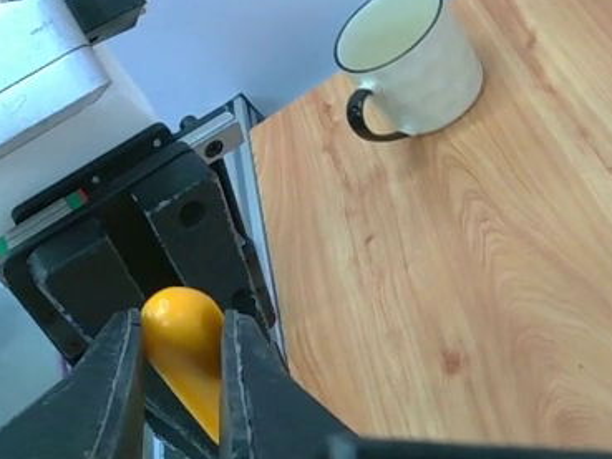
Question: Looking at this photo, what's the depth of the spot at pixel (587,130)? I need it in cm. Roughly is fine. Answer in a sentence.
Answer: Measured from the camera, the spot at pixel (587,130) is 52 centimetres away.

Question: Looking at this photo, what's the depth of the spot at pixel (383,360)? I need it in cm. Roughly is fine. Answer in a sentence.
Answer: Measured from the camera, the spot at pixel (383,360) is 50 centimetres away.

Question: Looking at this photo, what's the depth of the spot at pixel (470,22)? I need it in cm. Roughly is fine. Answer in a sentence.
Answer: Measured from the camera, the spot at pixel (470,22) is 65 centimetres away.

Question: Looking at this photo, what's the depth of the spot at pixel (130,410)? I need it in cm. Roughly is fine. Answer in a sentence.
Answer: Measured from the camera, the spot at pixel (130,410) is 11 centimetres away.

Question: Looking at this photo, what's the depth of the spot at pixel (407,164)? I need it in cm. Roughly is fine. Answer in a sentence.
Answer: Measured from the camera, the spot at pixel (407,164) is 59 centimetres away.

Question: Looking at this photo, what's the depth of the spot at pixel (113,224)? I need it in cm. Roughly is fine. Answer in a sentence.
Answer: Measured from the camera, the spot at pixel (113,224) is 18 centimetres away.

